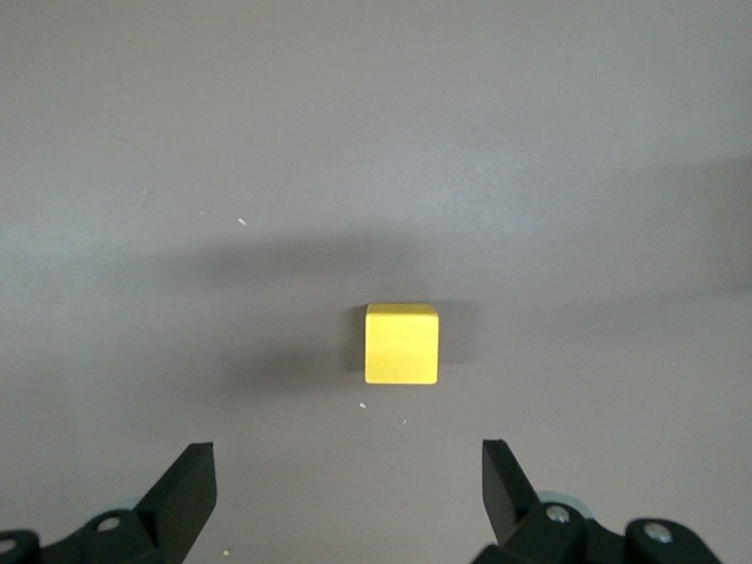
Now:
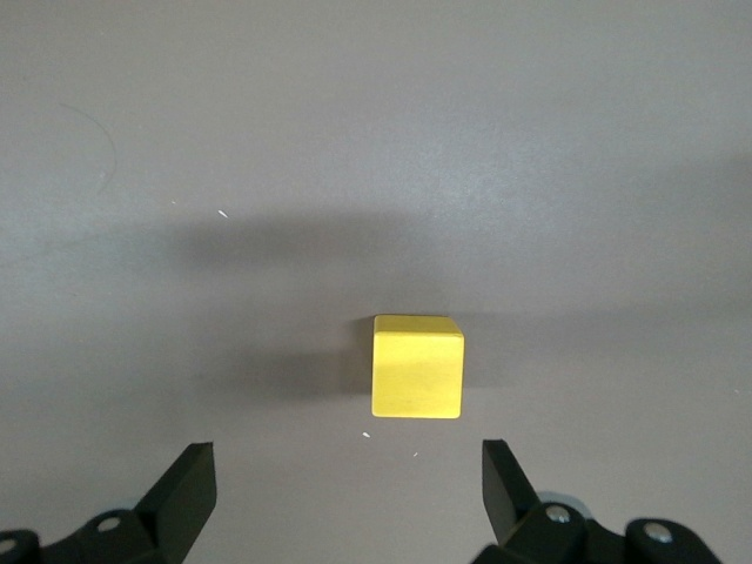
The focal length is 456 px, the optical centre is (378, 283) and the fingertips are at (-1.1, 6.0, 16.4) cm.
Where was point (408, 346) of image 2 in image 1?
[393, 325]
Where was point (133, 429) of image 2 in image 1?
[163, 413]
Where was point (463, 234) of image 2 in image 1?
[439, 235]
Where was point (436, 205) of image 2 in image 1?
[417, 212]
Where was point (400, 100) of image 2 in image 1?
[385, 127]
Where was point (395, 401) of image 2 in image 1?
[383, 369]
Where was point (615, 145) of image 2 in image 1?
[562, 160]
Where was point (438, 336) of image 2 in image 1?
[418, 316]
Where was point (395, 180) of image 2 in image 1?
[382, 192]
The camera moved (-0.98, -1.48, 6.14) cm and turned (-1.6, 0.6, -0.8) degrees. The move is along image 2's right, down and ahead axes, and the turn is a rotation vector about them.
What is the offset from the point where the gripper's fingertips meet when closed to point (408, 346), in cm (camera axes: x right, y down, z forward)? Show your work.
Same point in image 1: (393, 325)
Lens distortion: small
Without the rotation = (393, 325) rotated by (1.6, -0.6, 0.8) degrees = (388, 312)
Shift in y = 312 - 346 = -34 px
Pixels from centre = 312 - 283 = 29 px
Depth = (focal length * move down - pixels from centre * move ahead) / shift = (456 * (-1.48) - 29 * 6.14) / (-34) = (-674.88 - 178.06) / (-34) = -852.94 / (-34) = 25.1 cm
Right of the camera = (x - centre x) * depth / focal length = (408 - 378) * 25.1 / 456 = 1.7 cm
Down from the camera = (y - centre y) * depth / focal length = (346 - 283) * 25.1 / 456 = 3.5 cm
Offset = (right, down, depth) - fingertips = (1.7, 3.5, 25.1) - (-1.1, 6.0, 16.4) = (2.8, -2.5, 8.7) cm
If I closed now, would that point be between the fingertips? no
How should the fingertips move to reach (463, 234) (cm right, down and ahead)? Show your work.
Same point in image 1: (439, 235)
Lens distortion: small
Without the rotation = (439, 235) rotated by (1.6, -0.6, 0.8) degrees = (435, 223)
Shift in x = 435 - 463 = -28 px
Pixels from centre = 435 - 378 = 57 px
Depth = (focal length * move right - pixels from centre * move ahead) / shift = (456 * (-0.98) - 57 * 6.14) / (-28) = (-446.88 - 349.98) / (-28) = -796.86 / (-28) = 28.5 cm
Right of the camera = (x - centre x) * depth / focal length = (463 - 378) * 28.5 / 456 = 5.3 cm
Down from the camera = (y - centre y) * depth / focal length = (234 - 283) * 28.5 / 456 = -3.1 cm
Offset = (right, down, depth) - fingertips = (5.3, -3.1, 28.5) - (-1.1, 6.0, 16.4) = (6.4, -9.1, 12.1) cm
If I closed now, would that point be between the fingertips? no
